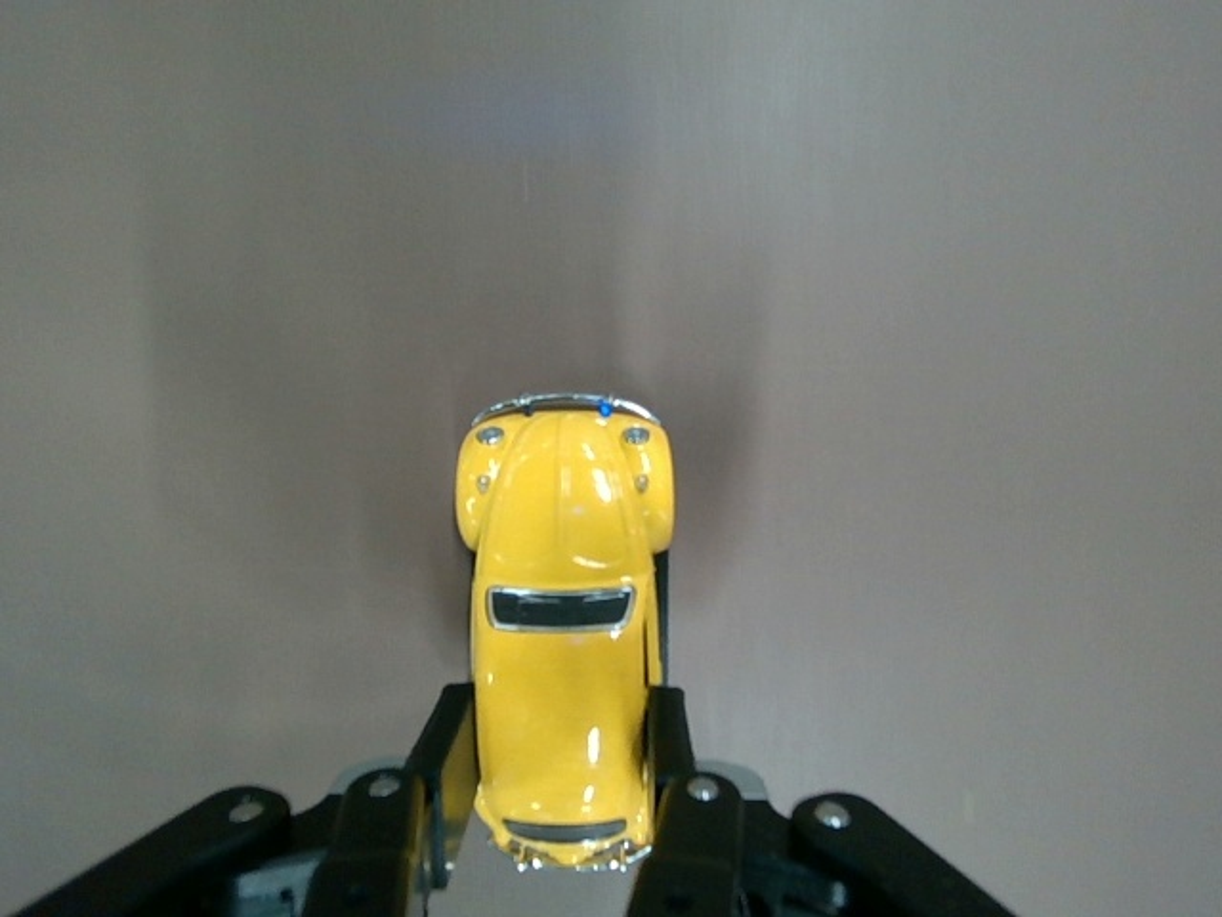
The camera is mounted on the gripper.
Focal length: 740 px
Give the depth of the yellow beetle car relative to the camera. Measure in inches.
Roughly 5.6 in.

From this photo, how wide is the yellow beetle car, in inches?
About 1.5 in across.

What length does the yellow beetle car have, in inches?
Probably 3.8 in.

